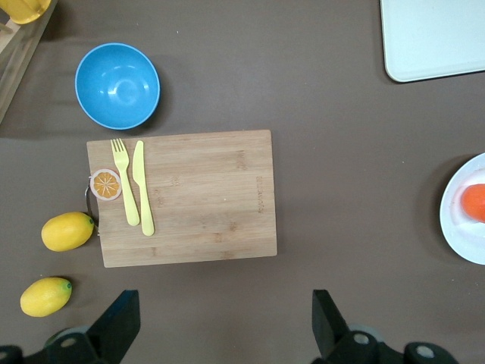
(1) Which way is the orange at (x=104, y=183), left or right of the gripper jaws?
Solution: left
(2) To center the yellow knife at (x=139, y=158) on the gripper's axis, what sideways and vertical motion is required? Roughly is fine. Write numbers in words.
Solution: left seven inches; up three inches
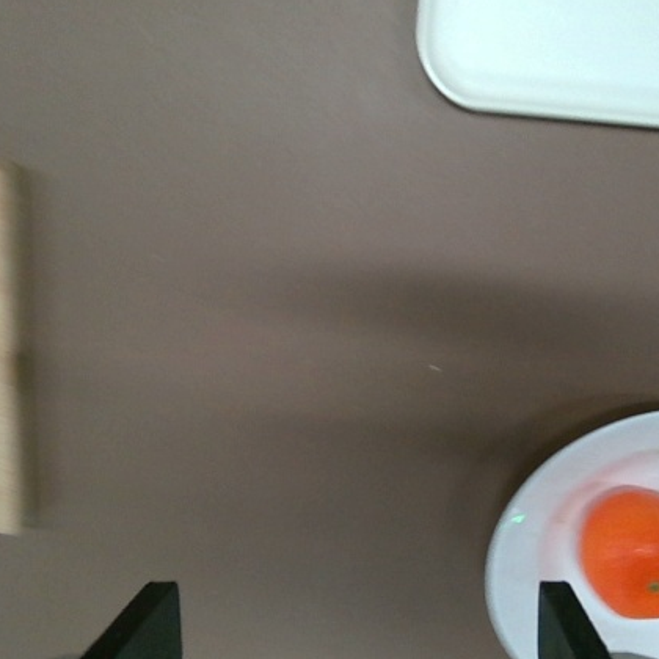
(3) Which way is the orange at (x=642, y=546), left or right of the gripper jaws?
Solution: right
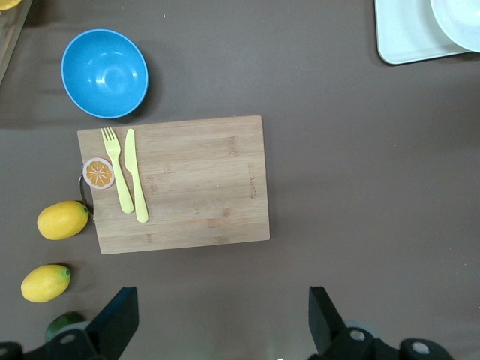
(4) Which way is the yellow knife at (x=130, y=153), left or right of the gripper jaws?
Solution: left
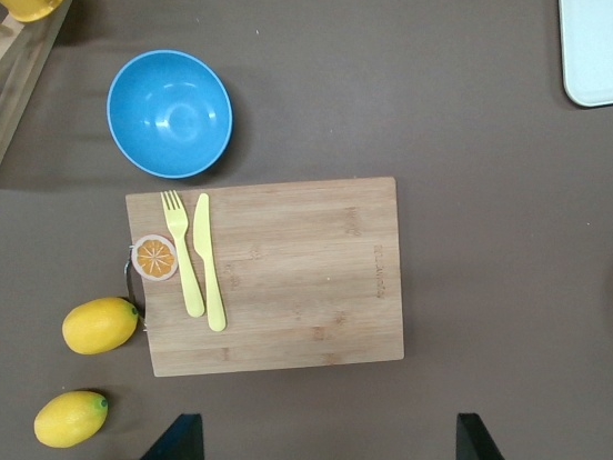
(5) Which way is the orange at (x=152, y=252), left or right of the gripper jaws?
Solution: left
